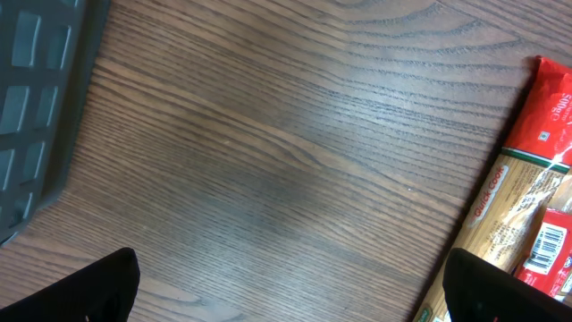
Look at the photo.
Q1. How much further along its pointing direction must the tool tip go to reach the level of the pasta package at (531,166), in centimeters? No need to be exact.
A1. about 10 centimeters

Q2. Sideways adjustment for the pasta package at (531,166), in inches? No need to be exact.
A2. right: 6 inches

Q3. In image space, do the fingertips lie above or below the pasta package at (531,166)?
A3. below

